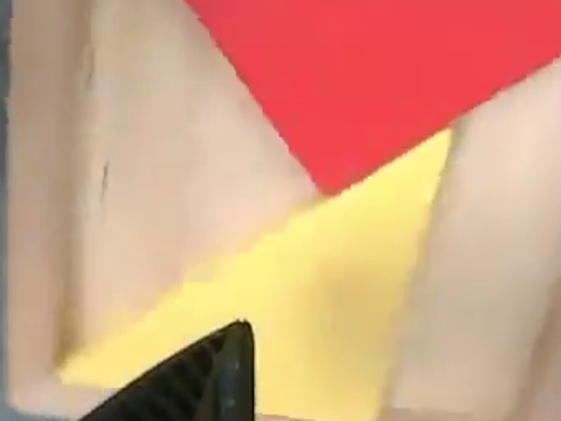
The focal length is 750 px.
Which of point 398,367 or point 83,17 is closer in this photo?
point 83,17

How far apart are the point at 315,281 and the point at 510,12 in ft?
0.221

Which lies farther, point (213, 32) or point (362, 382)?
point (362, 382)

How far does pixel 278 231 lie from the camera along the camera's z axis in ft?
0.522

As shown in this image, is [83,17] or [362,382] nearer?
[83,17]

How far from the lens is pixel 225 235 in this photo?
160mm

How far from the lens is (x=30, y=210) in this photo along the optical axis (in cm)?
15.5

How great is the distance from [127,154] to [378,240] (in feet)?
0.181

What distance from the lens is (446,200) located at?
158 mm

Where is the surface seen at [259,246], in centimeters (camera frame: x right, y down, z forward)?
(-0.4, 0.8, 16.1)

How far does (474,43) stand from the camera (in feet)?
0.454

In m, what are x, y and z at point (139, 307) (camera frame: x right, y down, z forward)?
(-0.032, 0.022, 0.168)

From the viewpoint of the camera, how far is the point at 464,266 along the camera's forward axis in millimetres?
164

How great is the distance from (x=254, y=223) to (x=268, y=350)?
3.2 centimetres

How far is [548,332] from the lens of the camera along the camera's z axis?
0.551ft

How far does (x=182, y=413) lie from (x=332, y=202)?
64mm

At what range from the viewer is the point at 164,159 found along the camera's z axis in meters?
0.153

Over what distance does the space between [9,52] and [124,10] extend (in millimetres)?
25

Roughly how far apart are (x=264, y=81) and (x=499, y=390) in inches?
3.64

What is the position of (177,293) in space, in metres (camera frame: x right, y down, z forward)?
(-0.023, 0.018, 0.167)

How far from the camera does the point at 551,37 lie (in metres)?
0.137
